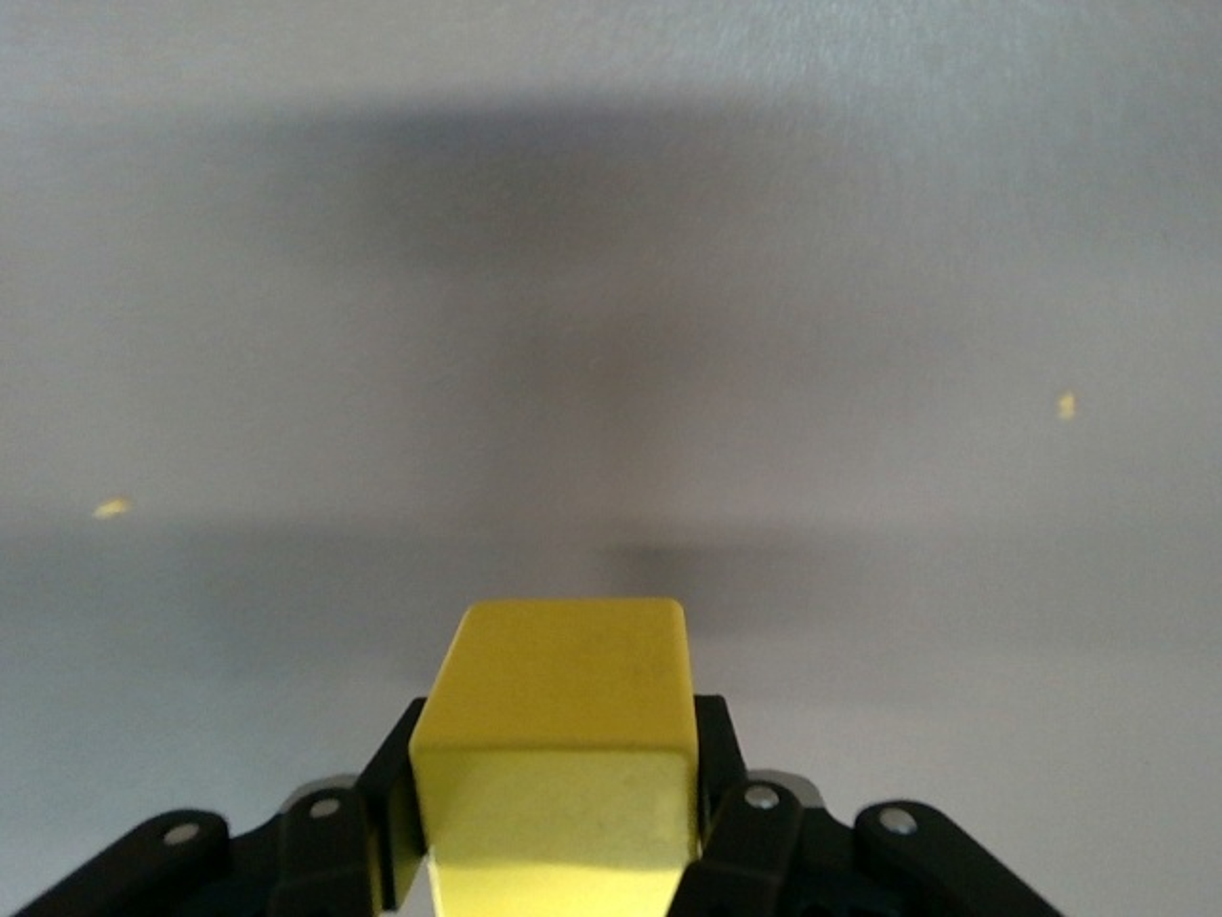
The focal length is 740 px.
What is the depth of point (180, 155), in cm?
15.9
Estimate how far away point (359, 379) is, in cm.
17.9
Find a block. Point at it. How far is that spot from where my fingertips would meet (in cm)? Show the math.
Where the fingertips would meet: pixel (567, 730), depth ≈ 16.4 cm
Block: pixel (556, 734), depth ≈ 12.0 cm
Forward = object depth - fingertip depth = 12.0 - 16.4 = -4.4 cm
Right of the fingertips ≈ 0.1 cm
Down from the fingertips ≈ -1.5 cm
Total distance = √(forward² + right² + down²) = √((-4.4)² + 0.1² + (-1.5)²) = 4.6 cm
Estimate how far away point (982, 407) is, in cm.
16.6
